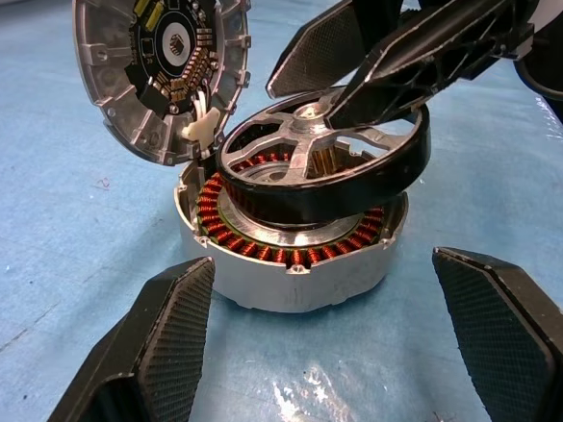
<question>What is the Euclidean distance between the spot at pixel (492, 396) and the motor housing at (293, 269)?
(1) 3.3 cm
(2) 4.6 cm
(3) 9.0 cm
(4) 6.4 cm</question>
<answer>4</answer>
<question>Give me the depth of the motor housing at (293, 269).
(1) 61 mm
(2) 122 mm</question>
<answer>2</answer>
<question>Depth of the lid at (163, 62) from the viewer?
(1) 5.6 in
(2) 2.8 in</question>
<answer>1</answer>
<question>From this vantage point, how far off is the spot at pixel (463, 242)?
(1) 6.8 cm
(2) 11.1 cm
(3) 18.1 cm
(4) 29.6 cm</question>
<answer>3</answer>
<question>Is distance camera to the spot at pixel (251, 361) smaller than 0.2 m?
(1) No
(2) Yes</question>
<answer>2</answer>
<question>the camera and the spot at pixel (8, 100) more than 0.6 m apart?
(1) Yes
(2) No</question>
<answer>2</answer>
